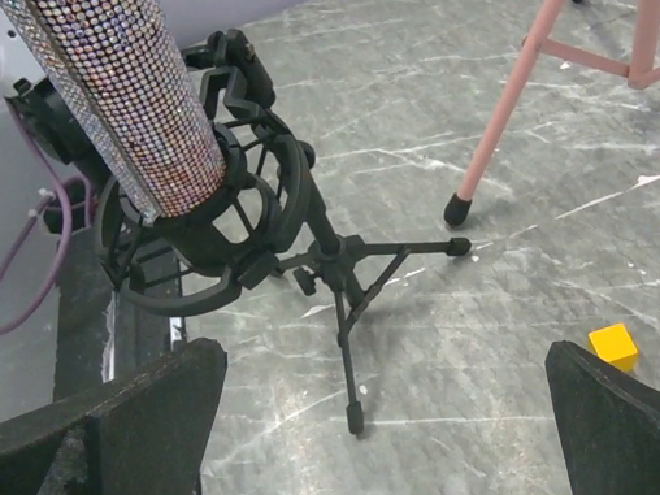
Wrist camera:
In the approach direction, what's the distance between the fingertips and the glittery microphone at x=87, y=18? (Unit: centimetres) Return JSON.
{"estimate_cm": 6.3}
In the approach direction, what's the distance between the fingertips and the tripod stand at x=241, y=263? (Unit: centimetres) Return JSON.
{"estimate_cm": 6.7}
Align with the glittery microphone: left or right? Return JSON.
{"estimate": "left"}
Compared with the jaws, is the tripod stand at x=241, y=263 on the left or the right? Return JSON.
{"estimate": "left"}
